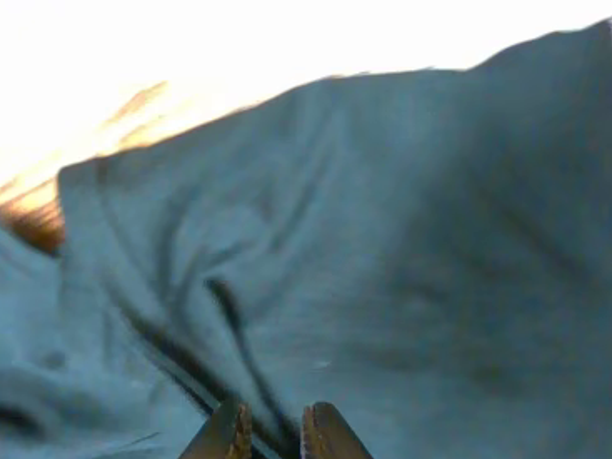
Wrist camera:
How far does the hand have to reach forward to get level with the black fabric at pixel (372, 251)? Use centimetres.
12.4 centimetres
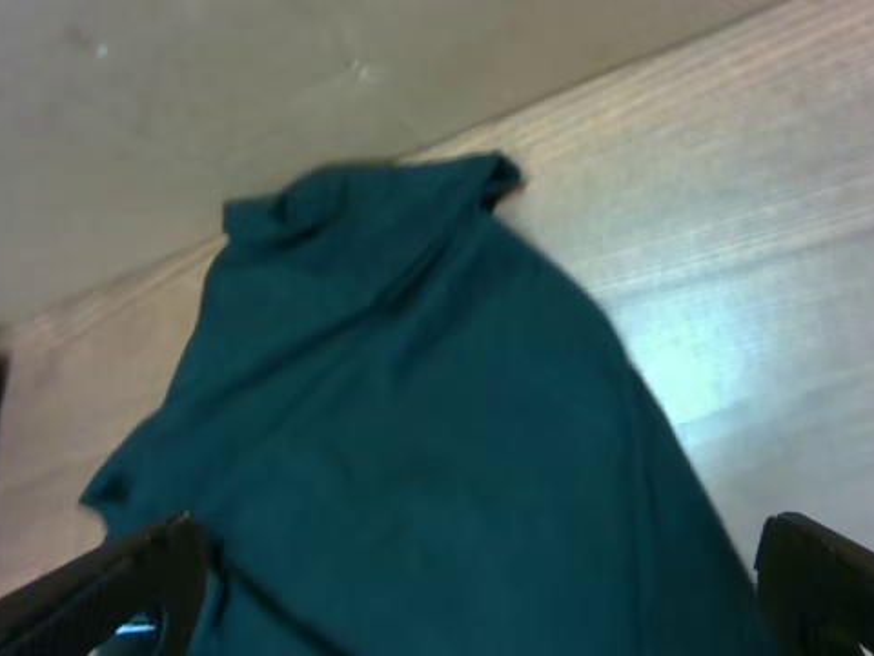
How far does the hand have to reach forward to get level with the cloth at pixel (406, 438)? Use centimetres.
29.5 centimetres
